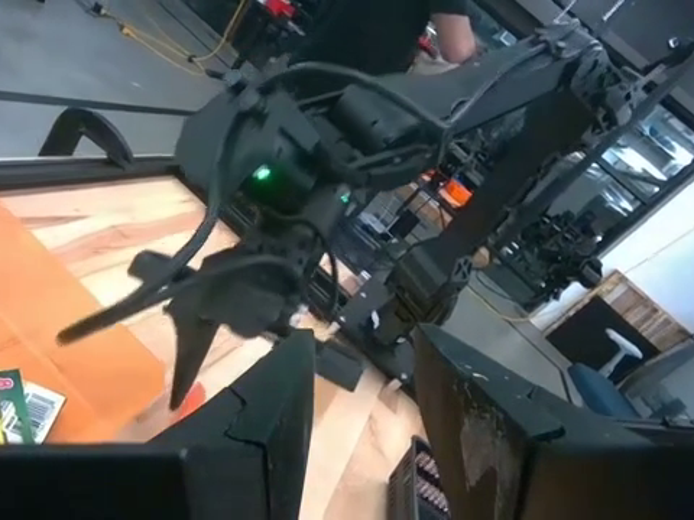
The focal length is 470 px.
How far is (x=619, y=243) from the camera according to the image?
3930 mm

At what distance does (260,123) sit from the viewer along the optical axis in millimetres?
262

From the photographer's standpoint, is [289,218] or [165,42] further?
[165,42]

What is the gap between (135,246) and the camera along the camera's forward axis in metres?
0.488

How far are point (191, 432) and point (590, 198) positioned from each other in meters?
4.472

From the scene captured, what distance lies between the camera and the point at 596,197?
13.059 ft

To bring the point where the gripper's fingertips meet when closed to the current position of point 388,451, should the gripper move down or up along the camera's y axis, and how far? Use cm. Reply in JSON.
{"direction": "down", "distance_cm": 19.2}

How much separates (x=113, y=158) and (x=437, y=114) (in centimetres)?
40.9

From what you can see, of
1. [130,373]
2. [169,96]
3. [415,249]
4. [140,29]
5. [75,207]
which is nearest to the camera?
[130,373]

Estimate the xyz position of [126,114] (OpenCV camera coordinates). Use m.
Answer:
(-1.325, -0.872, 2.750)

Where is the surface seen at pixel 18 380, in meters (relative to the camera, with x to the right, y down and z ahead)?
(-0.205, 0.075, 0.279)

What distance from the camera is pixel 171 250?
0.528 metres

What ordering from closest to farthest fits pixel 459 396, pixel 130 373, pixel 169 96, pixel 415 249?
pixel 459 396
pixel 130 373
pixel 415 249
pixel 169 96

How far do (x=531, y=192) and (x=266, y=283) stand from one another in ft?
1.177

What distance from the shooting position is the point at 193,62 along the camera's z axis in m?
4.285

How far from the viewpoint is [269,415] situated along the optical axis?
64 millimetres

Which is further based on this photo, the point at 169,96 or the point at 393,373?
the point at 169,96

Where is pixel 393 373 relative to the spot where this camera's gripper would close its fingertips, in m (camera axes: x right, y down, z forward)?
(0.056, 0.130, 0.511)

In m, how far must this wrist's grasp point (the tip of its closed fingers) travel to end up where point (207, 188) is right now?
0.178

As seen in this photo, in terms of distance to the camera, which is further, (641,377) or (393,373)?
(641,377)

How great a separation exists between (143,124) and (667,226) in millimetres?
3932

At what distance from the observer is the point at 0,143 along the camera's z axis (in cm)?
183.0

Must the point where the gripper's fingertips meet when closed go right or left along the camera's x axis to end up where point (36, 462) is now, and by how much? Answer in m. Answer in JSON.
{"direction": "left", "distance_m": 0.028}

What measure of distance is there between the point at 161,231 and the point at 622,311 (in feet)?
14.126

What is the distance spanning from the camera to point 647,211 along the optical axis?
383.7cm

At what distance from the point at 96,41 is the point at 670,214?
4.528m

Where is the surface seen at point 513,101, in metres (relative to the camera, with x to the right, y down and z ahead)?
(0.133, -0.126, 0.378)
